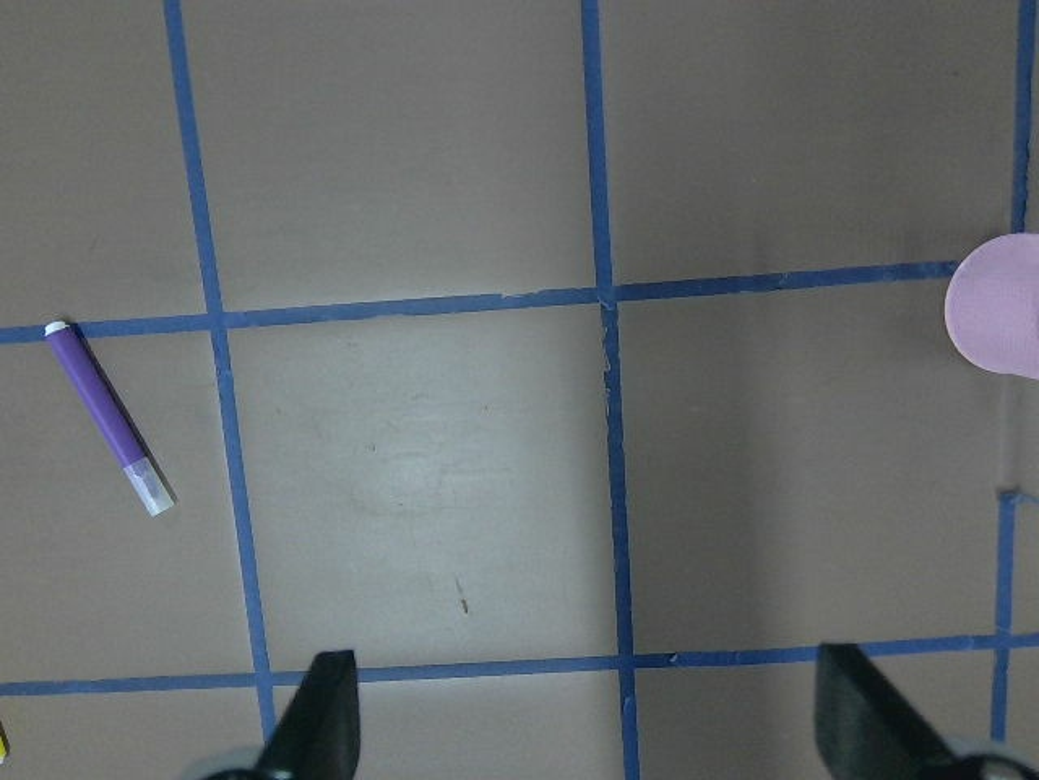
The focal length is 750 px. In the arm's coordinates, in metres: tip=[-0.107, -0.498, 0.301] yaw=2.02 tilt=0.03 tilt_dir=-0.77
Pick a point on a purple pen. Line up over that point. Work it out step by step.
Purple pen: at (62, 340)
Going straight down, the gripper lands at: (559, 424)
Gap right in the image: about -0.305 m
Gap up in the image: about 0.060 m
Image right, in the arm's axes = (cos(yaw), sin(yaw)) = (cos(2.02), sin(2.02)) = (-0.434, 0.901)
Image up, in the arm's axes = (-sin(yaw), cos(yaw)) = (-0.901, -0.434)
Move = gap right * image right + gap up * image up = -0.305 * (-0.434, 0.901) + 0.060 * (-0.901, -0.434) = (0.078, -0.301) m
Target = tip + move = (-0.107, -0.498) + (0.078, -0.301) = (-0.029, -0.799) m
Distance to move = sqrt(0.078^2 + (-0.301)^2) = 0.311 m
Lined up before the move (within 0.02 m)? 0.311 >= 0.02, so no
